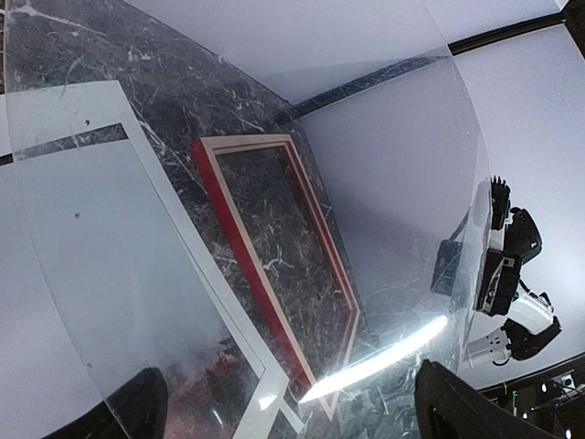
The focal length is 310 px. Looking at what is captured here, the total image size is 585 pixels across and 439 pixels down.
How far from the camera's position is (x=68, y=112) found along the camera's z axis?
0.682 ft

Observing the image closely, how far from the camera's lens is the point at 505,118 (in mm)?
703

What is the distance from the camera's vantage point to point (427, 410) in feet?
0.26

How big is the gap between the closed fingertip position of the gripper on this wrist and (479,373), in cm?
97.6

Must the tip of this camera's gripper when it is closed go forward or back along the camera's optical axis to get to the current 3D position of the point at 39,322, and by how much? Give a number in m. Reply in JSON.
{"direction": "forward", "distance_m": 0.053}

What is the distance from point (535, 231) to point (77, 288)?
1.594 feet

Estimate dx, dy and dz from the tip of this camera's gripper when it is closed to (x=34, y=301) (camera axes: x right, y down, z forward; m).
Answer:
(-0.158, -0.004, 0.055)

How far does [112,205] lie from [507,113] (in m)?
0.95

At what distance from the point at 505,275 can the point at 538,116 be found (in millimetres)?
710

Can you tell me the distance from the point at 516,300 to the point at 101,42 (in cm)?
65.7

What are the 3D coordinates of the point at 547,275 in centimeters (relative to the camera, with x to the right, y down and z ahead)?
(74.8, 15.7, 66.6)

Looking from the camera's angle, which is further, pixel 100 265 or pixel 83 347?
pixel 100 265

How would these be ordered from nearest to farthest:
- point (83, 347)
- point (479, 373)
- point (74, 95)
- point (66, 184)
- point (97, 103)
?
1. point (83, 347)
2. point (66, 184)
3. point (74, 95)
4. point (97, 103)
5. point (479, 373)

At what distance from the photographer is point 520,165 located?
69.4 cm

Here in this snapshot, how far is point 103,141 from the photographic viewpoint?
23.7 centimetres

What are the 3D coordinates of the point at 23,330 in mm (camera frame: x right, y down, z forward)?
(-156, 66, 134)

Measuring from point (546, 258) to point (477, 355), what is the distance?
402 mm

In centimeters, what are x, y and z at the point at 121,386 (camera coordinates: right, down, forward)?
(-12.0, 12.2, 18.7)

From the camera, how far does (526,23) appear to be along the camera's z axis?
24.60 inches

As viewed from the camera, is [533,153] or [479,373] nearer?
[533,153]

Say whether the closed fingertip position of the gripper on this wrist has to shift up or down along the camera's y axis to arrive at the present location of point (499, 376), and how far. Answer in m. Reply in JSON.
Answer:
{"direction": "down", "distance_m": 0.423}

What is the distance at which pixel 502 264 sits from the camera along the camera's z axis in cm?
27.4

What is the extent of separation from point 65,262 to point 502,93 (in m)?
1.01

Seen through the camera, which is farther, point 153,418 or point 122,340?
point 122,340

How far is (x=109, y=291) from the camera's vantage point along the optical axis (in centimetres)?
20.7

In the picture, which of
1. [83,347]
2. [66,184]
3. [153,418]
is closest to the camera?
[153,418]

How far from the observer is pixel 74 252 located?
0.622 ft
